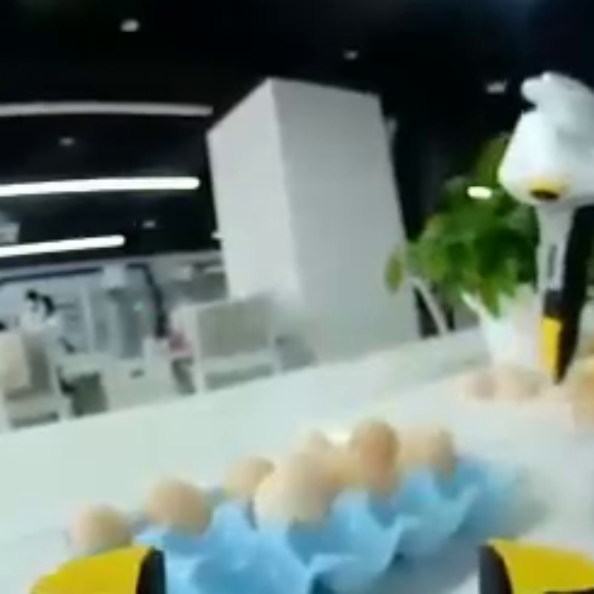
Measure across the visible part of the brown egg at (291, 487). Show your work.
True span ~ 3.9 cm
Opposite edges: (258, 487), (333, 487)
Span in pixels = 333 - 258 = 75 px
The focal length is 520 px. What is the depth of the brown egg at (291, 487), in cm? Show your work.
Depth = focal length * true span / span in pixels = 520 * 3.9 / 75 = 27.0 cm
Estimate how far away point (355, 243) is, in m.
3.701
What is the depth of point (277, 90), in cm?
345.3
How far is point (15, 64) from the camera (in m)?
2.680
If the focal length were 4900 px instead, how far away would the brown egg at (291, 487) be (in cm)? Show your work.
Depth = focal length * true span / span in pixels = 4900 * 3.9 / 75 = 254.8 cm
